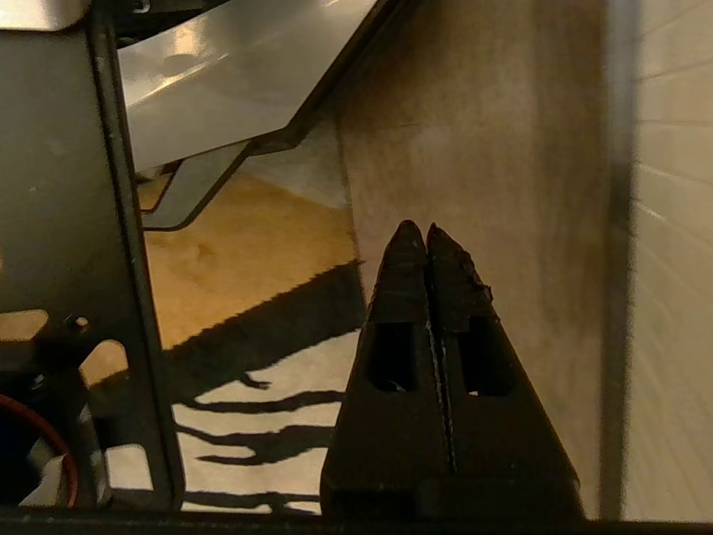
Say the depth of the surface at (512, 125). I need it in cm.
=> It's about 53 centimeters away.
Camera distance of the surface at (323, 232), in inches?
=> 24 inches, roughly.
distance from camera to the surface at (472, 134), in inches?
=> 21 inches.
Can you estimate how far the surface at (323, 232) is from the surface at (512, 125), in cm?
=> 25 centimeters or so.
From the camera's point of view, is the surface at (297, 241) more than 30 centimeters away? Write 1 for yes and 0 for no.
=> 1
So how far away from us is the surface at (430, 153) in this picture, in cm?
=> Roughly 55 centimeters.
